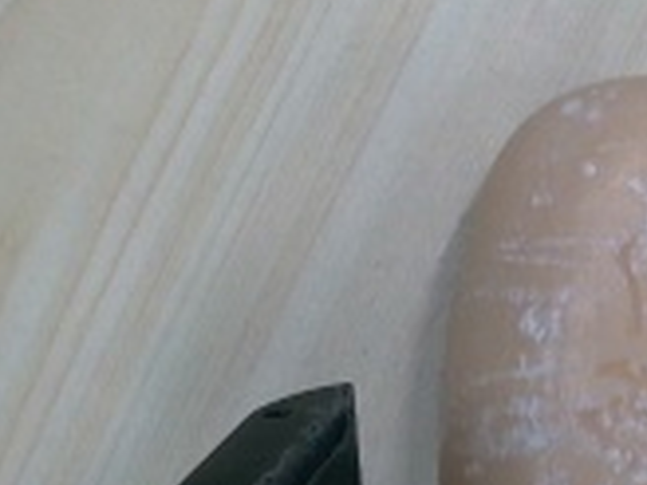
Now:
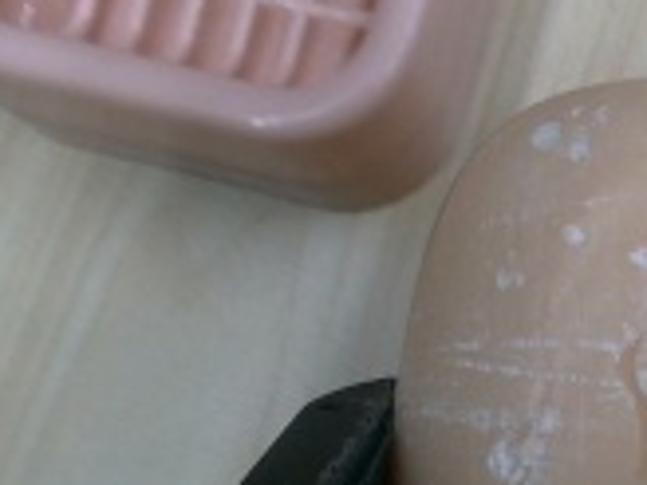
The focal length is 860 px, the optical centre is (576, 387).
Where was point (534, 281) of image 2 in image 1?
moved
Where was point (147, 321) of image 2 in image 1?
out of view
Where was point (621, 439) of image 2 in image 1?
moved
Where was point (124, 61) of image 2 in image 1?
out of view
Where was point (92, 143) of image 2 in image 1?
out of view
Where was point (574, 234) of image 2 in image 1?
moved
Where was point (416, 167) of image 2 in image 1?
out of view
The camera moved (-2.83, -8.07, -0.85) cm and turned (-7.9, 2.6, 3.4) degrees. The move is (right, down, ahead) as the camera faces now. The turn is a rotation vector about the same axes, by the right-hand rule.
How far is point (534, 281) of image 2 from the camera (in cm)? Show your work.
Match in image 1: it moved, so can't triangulate
Estimated depth ≈ 7.8 cm
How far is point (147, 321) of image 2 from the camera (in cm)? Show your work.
Match in image 1: out of view, so can't triangulate
Estimated depth ≈ 15.1 cm
